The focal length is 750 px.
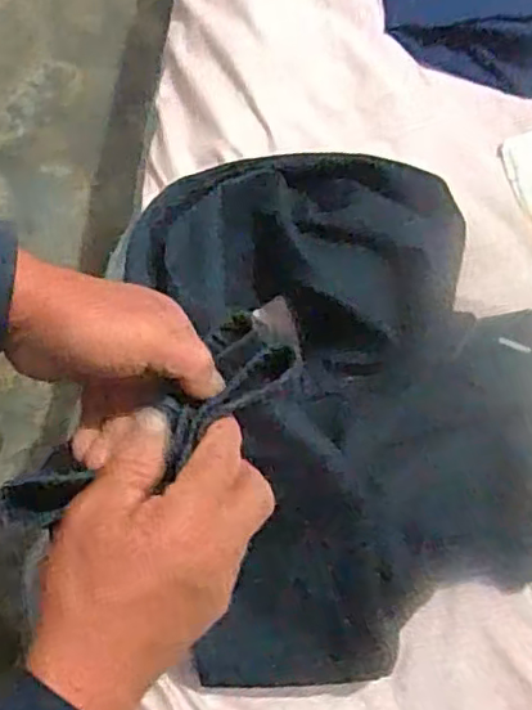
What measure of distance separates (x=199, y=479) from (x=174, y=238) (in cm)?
38.4

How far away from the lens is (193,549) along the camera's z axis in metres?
0.345

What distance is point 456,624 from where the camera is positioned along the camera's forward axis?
84.7cm

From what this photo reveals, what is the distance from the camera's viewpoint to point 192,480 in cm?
36.1

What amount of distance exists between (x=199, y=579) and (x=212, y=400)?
90 mm

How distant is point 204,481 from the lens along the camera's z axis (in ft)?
1.189

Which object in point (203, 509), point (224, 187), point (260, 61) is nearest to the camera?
point (203, 509)

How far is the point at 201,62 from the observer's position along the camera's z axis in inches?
33.41

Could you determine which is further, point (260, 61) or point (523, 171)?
point (523, 171)

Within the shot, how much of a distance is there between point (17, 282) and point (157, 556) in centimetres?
14.9

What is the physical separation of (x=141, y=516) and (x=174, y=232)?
41.1cm

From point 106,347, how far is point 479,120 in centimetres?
71.8

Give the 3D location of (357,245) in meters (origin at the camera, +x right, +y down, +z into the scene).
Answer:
(0.087, -0.110, 0.745)

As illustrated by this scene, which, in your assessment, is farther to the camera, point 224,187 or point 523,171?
point 523,171

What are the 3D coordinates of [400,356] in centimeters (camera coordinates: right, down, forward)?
(12.3, -0.1, 73.4)

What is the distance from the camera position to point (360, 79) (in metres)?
0.883

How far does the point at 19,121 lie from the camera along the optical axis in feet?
4.504

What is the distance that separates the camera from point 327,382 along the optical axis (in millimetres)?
733

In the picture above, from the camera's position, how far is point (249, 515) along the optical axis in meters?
0.379

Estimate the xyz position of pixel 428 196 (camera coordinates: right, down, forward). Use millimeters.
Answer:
(153, -155, 739)

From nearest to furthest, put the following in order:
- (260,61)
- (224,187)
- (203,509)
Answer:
1. (203,509)
2. (224,187)
3. (260,61)

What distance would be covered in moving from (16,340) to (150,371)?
0.235 ft
